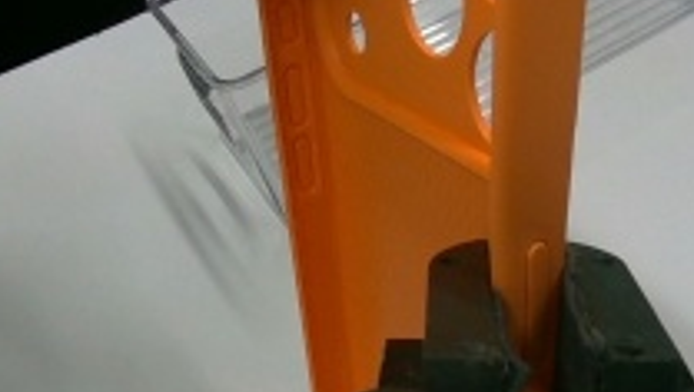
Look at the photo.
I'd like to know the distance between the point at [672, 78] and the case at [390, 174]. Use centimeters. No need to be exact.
approx. 25 centimeters
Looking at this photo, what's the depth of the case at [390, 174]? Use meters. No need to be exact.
approx. 0.11 meters
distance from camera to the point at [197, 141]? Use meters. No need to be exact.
approx. 0.37 meters
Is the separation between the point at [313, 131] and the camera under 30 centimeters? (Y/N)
Y
